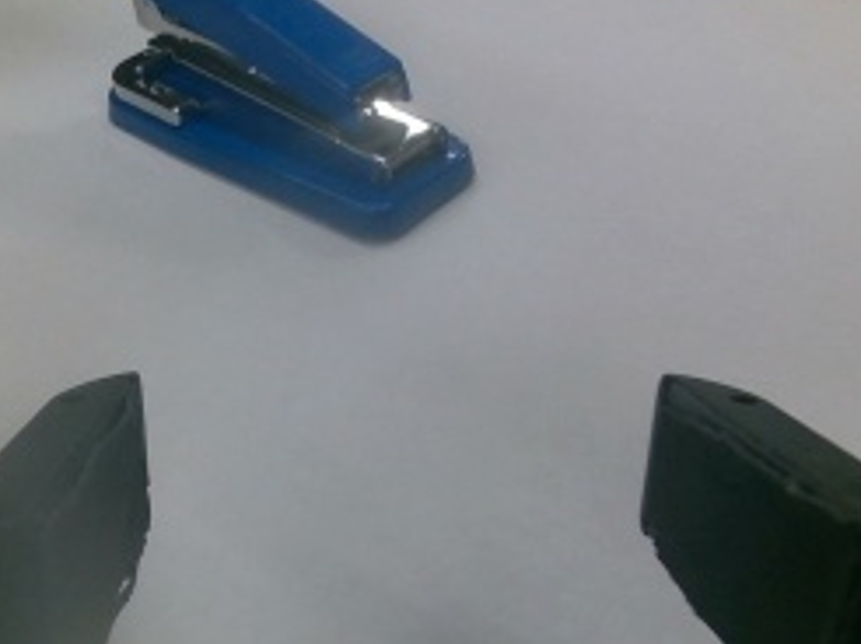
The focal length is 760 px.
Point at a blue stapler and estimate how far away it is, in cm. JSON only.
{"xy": [260, 89], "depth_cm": 23.4}
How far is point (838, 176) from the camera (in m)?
0.22
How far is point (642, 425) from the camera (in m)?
0.17
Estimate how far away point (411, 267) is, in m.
0.21
